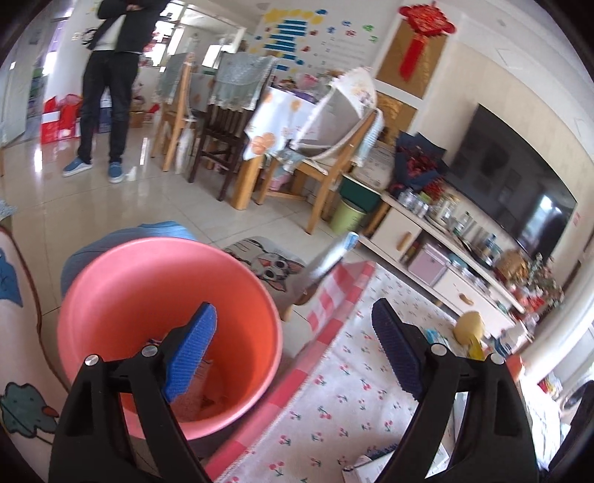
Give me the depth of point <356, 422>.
about 19.1 cm
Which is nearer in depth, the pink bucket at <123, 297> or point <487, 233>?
the pink bucket at <123, 297>
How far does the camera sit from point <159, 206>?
about 112.4 cm
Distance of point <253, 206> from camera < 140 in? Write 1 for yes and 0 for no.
1
